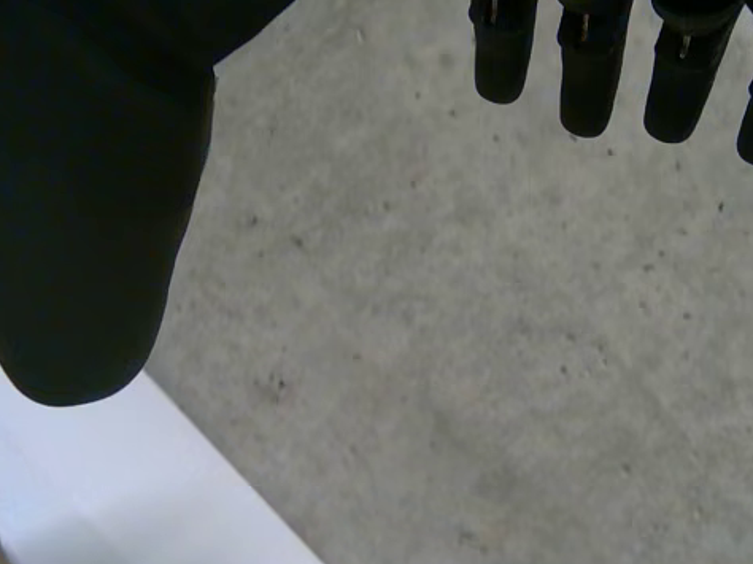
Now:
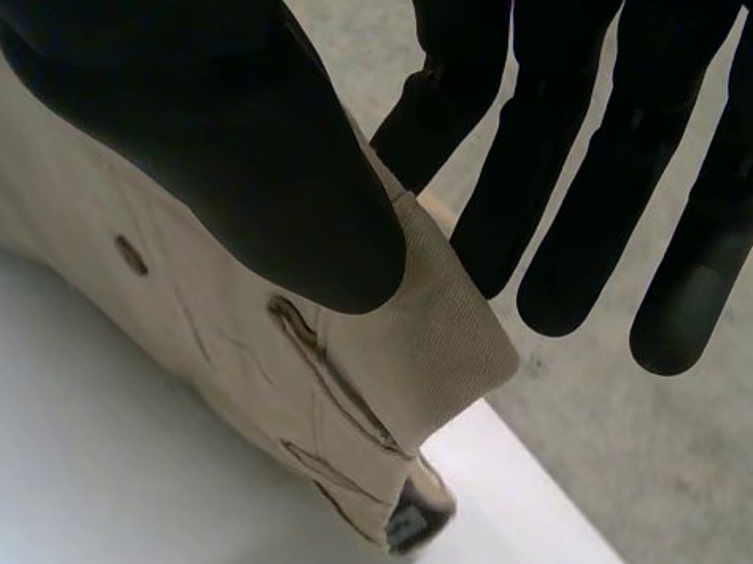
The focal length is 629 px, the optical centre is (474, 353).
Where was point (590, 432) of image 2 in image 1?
[351, 475]
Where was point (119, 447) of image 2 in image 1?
out of view
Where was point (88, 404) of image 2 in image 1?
out of view
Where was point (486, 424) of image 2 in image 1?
[204, 473]
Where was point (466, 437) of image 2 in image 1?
[168, 497]
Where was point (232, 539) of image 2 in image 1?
out of view
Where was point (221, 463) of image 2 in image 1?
out of view
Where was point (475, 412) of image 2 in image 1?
[187, 455]
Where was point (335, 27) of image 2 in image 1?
out of view
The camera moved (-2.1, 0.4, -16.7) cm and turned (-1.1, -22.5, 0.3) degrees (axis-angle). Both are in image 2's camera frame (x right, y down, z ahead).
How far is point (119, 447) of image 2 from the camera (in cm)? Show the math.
Match in image 1: out of view, so can't triangulate
Estimated depth ≈ 34.4 cm
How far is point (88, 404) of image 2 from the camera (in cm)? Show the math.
Match in image 1: out of view, so can't triangulate
Estimated depth ≈ 34.9 cm
